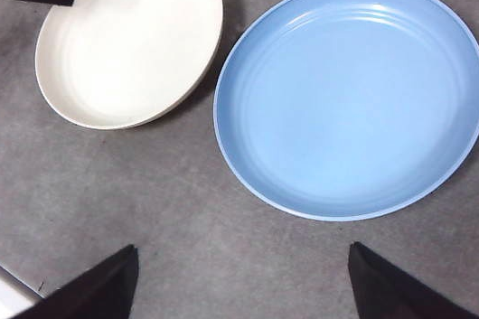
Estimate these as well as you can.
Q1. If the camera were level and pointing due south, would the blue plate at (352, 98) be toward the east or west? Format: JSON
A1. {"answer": "west"}

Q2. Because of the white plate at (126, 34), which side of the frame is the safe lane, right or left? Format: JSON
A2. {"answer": "right"}

